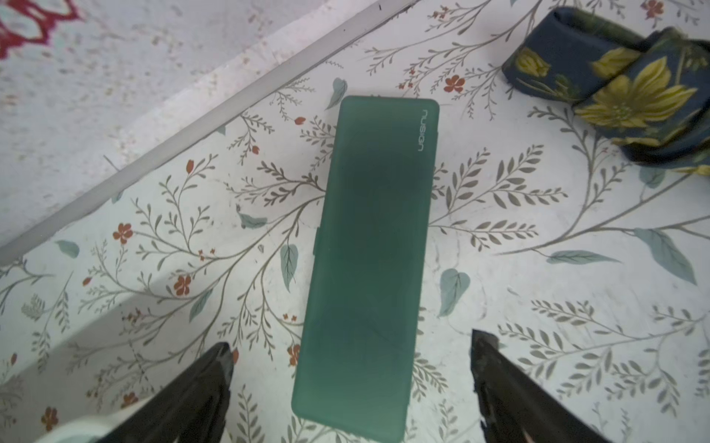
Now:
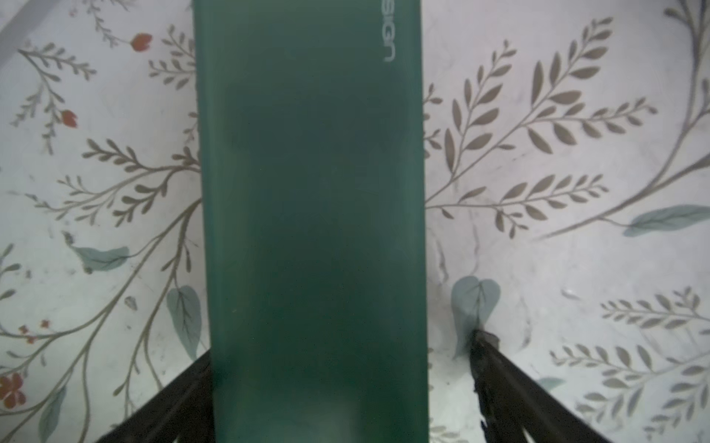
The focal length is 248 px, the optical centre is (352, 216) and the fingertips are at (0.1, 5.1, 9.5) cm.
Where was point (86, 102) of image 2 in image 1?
[266, 143]
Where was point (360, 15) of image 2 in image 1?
[409, 129]
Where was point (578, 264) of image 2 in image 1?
[518, 273]
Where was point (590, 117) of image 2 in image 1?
[529, 193]
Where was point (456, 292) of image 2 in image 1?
[443, 276]
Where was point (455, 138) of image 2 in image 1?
[452, 192]
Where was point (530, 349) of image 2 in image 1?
[485, 320]
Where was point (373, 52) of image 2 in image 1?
[412, 146]
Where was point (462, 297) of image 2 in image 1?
[446, 280]
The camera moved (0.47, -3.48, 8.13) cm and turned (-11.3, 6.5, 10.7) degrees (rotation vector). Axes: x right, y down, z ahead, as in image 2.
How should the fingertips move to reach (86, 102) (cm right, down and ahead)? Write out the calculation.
Match in image 1: (266, 143)
Lens distortion: small
Without the rotation = (266, 143) rotated by (11.3, -6.5, -10.7) degrees = (206, 104)
Parallax in x = 206 − 86 = 120 px
Pixels from centre = 206 − 352 = -146 px
Depth = (focal length × move right − pixels from centre × move ahead) / parallax = (248 × 0.47 − (-146) × 8.13) / 120 = (116.56 − (-1186.98)) / 120 = 1303.54 / 120 = 10.9 cm
Right of the camera ≈ -11.7 cm
Down from the camera ≈ -4.7 cm
From the fingertips = (right, down, depth) − fingertips = (-11.7, -4.7, 10.9) − (0.1, 5.1, 9.5) = (-11.8, -9.8, 1.4) cm
Would closing now pinch that exact spot? no
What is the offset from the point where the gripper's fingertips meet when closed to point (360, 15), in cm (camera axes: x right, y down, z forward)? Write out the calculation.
Match in image 1: (409, 129)
Lens distortion: small
Without the rotation = (409, 129) rotated by (11.3, -6.5, -10.7) degrees = (361, 64)
Parallax in y = 64 − 15 = 49 px
Pixels from centre = 64 − 216 = -152 px
Depth = (focal length × move down − pixels from centre × move ahead) / parallax = (248 × (-3.48) − (-152) × 8.13) / 49 = (-863.04 − (-1235.76)) / 49 = 372.72 / 49 = 7.6 cm
Right of the camera ≈ 0.3 cm
Down from the camera ≈ -5.7 cm
From the fingertips = (right, down, depth) − fingertips = (0.3, -5.7, 7.6) − (0.1, 5.1, 9.5) = (0.2, -10.8, -1.9) cm
Would closing now pinch that exact spot? no
